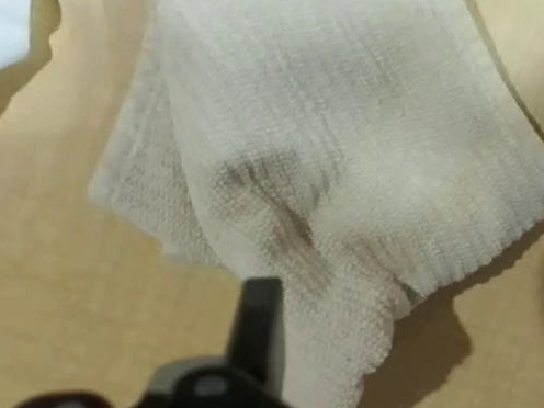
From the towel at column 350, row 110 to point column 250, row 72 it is 43 millimetres.
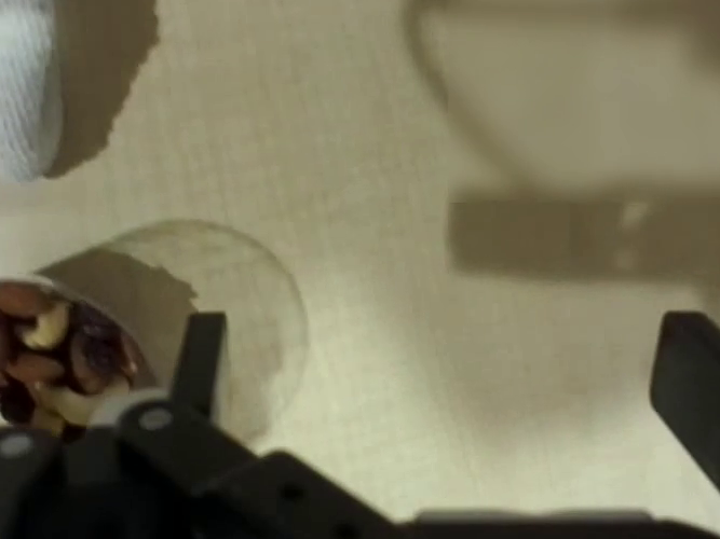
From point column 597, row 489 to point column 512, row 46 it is 185 millimetres.
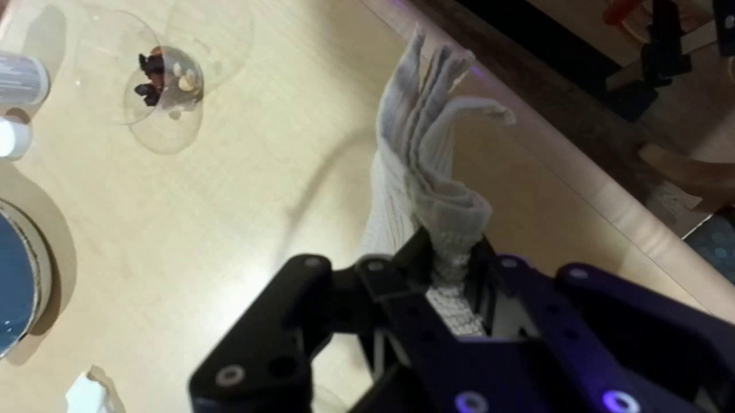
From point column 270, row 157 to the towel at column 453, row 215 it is 277 millimetres.
